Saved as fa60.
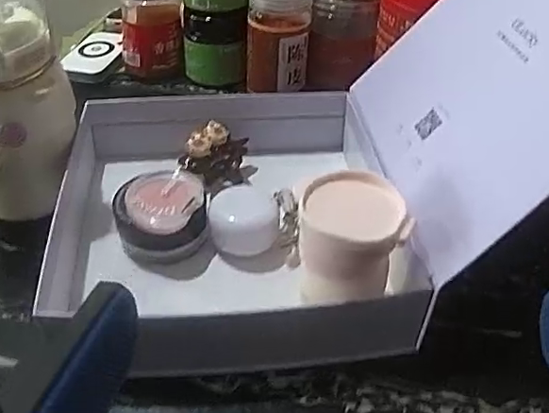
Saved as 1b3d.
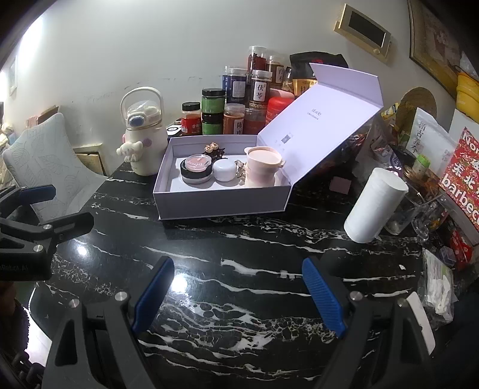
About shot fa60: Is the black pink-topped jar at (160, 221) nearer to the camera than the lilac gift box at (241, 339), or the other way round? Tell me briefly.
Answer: The lilac gift box is in front.
